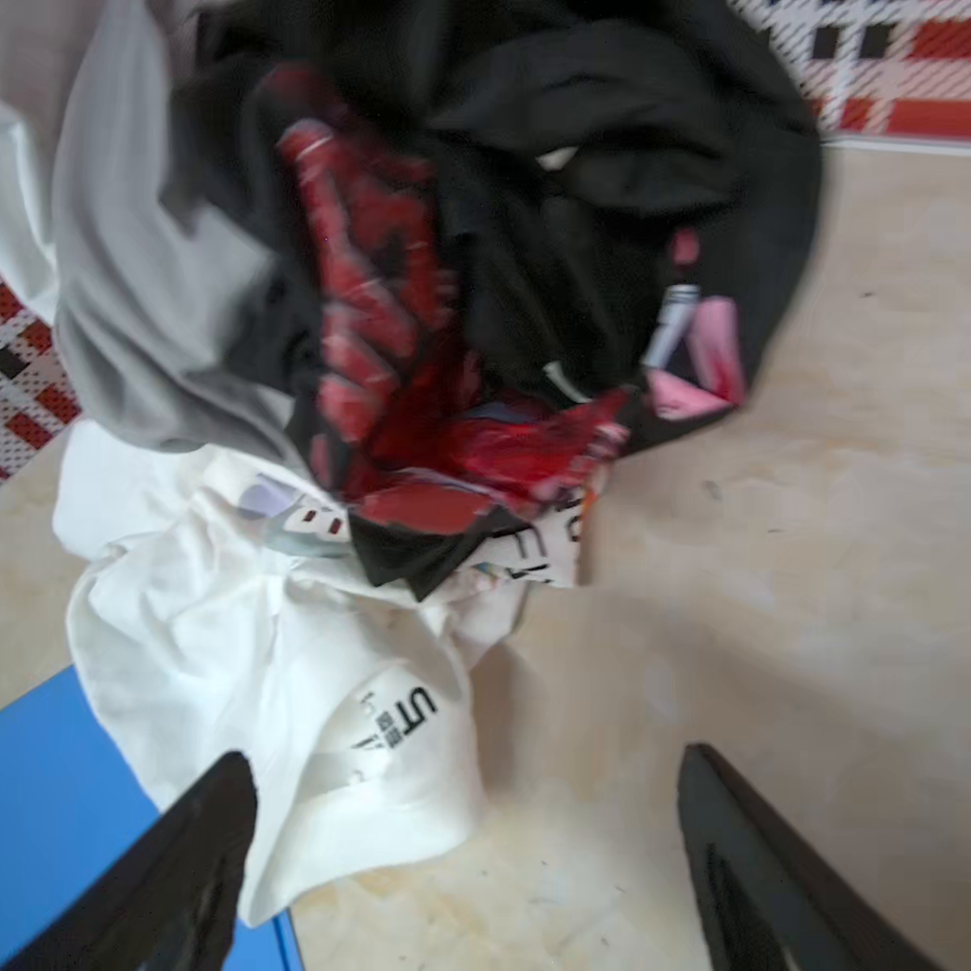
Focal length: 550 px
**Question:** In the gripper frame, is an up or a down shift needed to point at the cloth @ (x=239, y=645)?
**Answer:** Down.

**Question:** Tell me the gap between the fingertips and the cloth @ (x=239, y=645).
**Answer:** 182 mm.

